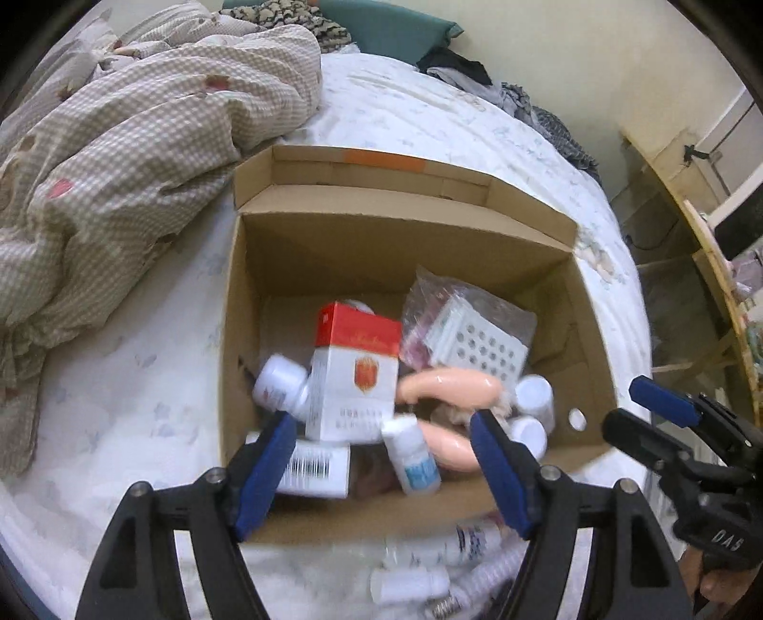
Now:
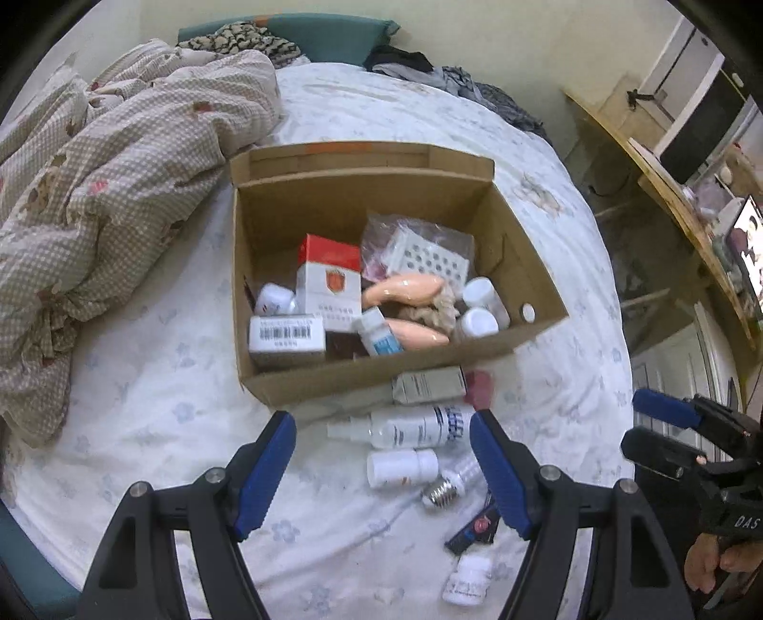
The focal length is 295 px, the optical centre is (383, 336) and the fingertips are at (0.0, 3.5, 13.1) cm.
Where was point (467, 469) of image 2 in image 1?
[476, 586]
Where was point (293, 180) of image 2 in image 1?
[320, 213]
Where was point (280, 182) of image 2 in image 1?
[301, 213]
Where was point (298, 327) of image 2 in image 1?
[313, 462]
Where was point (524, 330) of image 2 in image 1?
[578, 452]
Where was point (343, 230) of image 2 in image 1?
[381, 287]
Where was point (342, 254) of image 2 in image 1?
[378, 333]
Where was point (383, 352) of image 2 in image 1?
[415, 480]
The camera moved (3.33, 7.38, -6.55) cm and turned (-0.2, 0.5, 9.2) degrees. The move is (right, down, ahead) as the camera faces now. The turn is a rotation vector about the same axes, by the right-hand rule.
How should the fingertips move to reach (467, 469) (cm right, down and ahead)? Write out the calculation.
Same point in image 1: (476, 586)
Lens distortion: too large to triangulate
Depth ≈ 23.3 cm
Right of the camera ≈ 7.4 cm
Down from the camera ≈ 11.7 cm
Offset = (right, down, depth) − fingertips = (7.4, 11.7, 23.3) − (0.0, 3.5, 13.1) = (7.4, 8.2, 10.2) cm
Between the fingers? no
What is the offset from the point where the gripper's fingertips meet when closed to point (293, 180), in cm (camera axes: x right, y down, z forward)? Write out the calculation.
Same point in image 1: (320, 213)
Lens distortion: too large to triangulate
Depth ≈ 23.3 cm
Right of the camera ≈ -8.1 cm
Down from the camera ≈ -14.2 cm
Offset = (right, down, depth) − fingertips = (-8.1, -14.2, 23.3) − (0.0, 3.5, 13.1) = (-8.1, -17.7, 10.2) cm
Between the fingers? no
